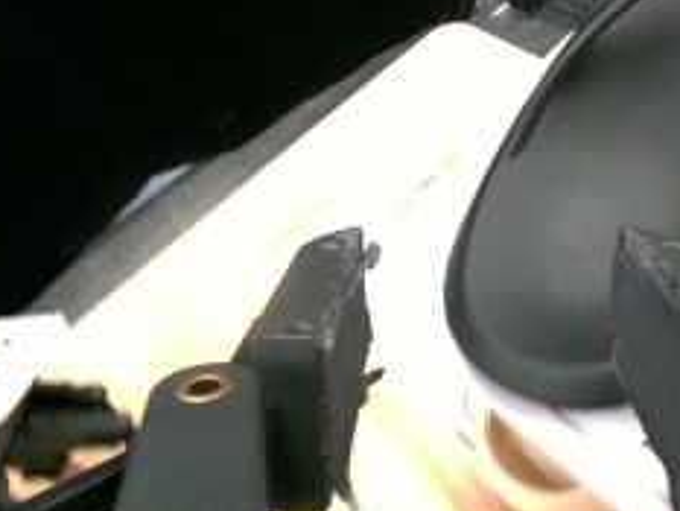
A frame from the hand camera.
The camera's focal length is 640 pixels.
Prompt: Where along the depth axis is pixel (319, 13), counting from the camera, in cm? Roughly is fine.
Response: 133 centimeters

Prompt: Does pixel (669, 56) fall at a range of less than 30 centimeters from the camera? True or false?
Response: true

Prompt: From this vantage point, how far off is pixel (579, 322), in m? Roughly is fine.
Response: 0.19 meters

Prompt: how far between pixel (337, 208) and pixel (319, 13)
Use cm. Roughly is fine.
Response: 96 centimeters

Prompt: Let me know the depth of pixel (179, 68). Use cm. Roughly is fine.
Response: 128 centimeters

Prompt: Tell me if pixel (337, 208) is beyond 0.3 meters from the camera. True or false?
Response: true

